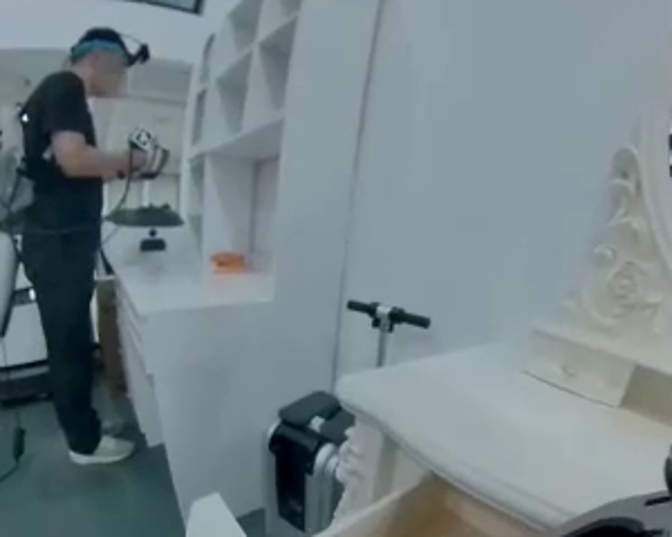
- which farther the surface at (x=314, y=352) vs the surface at (x=558, y=330): the surface at (x=314, y=352)
- estimated depth of the surface at (x=570, y=365): 43.1 centimetres
- est. distance the surface at (x=489, y=446) to the surface at (x=558, y=330): 28.1 centimetres
- the surface at (x=534, y=354) to the surface at (x=314, y=352) dist: 73.7 centimetres
